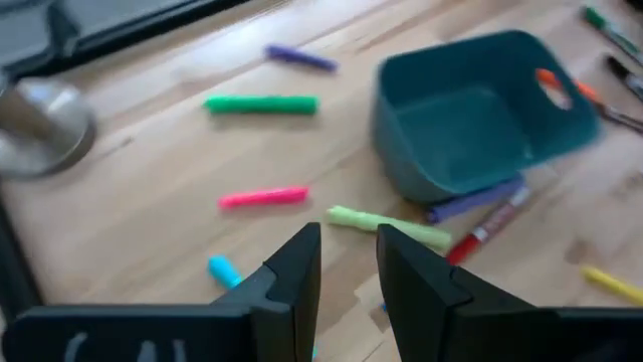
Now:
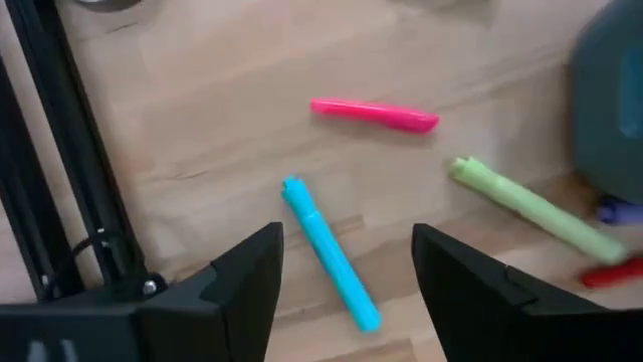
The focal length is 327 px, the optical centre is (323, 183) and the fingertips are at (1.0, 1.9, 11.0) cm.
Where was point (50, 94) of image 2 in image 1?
out of view
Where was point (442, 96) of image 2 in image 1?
[306, 175]
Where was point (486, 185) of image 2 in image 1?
[353, 221]
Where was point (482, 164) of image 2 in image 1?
[345, 208]
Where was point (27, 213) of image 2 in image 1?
out of view
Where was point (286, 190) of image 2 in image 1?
[213, 264]
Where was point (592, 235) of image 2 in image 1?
[431, 233]
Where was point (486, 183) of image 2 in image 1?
[353, 219]
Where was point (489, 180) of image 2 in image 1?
[354, 216]
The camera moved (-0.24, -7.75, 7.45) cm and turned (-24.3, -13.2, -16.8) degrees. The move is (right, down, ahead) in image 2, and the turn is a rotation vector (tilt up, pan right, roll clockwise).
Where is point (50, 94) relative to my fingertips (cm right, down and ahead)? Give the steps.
Same point in image 1: out of view, so can't triangulate
Depth ≈ 23.0 cm
Right of the camera ≈ -19.5 cm
Down from the camera ≈ -6.4 cm
Offset = (right, down, depth) − fingertips = (-19.5, -6.4, 23.0) − (1.0, 1.9, 11.0) = (-20.5, -8.3, 12.0) cm
If I closed now, would that point be between the fingertips? no
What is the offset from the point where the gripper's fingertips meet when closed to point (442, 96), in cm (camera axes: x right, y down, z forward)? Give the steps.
Same point in image 1: (306, 175)
Lens distortion: small
Without the rotation = (306, 175) rotated by (24.3, 13.2, 16.8) degrees = (410, 32)
Shift in y = 32 − 96 = -64 px
Pixels from centre = 32 − 183 = -151 px
Depth = (focal length × move down − pixels from centre × move ahead) ÷ shift = (327 × (-7.75) − (-151) × 7.45) ÷ (-64) = (-2534.25 − (-1124.95)) ÷ (-64) = -1409.3 ÷ (-64) = 22.0 cm
Right of the camera ≈ 8.1 cm
Down from the camera ≈ -6.0 cm
Offset = (right, down, depth) − fingertips = (8.1, -6.0, 22.0) − (1.0, 1.9, 11.0) = (7.1, -7.9, 11.0) cm
If I closed now, would that point be between the fingertips? no
